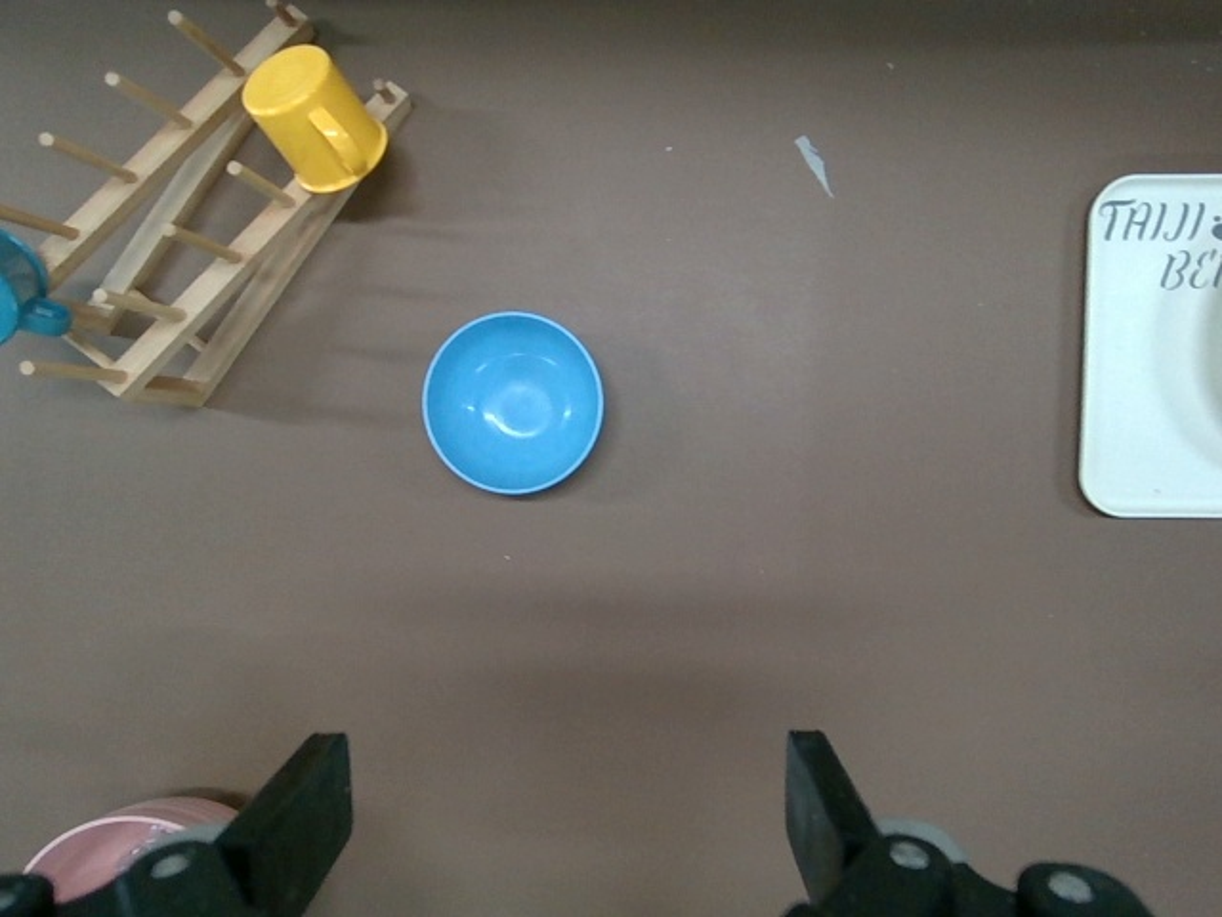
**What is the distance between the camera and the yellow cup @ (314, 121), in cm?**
48.5 centimetres

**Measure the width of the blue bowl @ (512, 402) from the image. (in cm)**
13.9 centimetres

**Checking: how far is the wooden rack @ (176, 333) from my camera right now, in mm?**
537 millimetres

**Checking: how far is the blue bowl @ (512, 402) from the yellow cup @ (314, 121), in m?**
0.236 metres

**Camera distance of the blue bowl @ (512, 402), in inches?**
23.2 inches

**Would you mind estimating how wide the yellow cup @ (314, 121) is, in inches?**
2.6 inches

